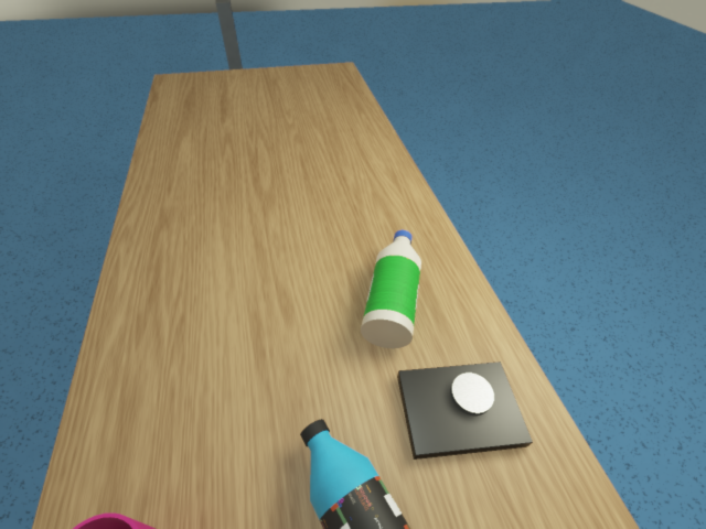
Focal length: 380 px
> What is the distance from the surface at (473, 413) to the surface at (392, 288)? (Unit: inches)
7 in.
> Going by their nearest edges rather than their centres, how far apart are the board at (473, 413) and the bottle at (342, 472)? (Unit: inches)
2 in.
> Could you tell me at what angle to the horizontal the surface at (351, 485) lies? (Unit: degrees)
4°.
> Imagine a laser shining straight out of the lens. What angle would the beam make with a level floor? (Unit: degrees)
48°.
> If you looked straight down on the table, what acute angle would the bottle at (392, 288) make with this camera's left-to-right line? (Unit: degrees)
78°.
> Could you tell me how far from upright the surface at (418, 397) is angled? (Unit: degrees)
90°.
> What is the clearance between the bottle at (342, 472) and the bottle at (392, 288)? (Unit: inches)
5 in.
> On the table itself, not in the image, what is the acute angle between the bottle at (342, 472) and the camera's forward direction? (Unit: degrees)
34°.
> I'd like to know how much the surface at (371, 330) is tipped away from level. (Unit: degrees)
90°.
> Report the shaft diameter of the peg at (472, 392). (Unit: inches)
2 in.
